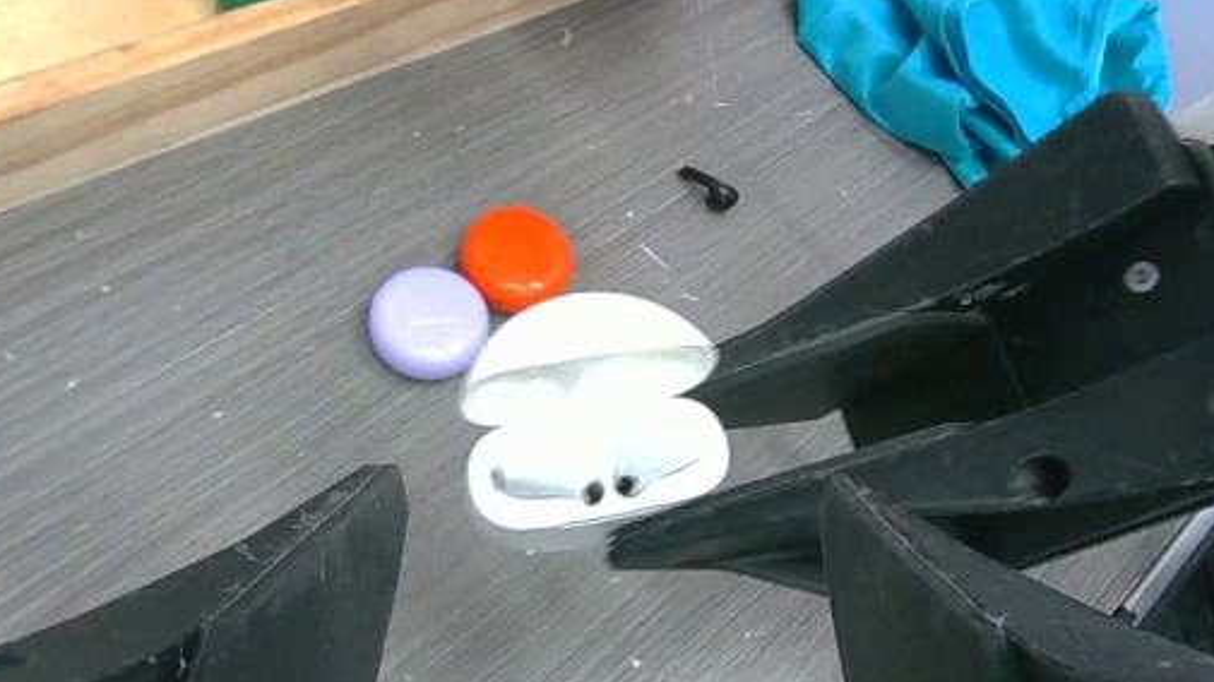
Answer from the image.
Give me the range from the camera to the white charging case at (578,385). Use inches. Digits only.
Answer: 6.6
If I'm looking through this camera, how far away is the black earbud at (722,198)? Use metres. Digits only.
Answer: 0.465
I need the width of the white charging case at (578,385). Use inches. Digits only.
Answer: 1.6
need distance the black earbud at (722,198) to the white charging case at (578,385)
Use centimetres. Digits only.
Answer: 31.7
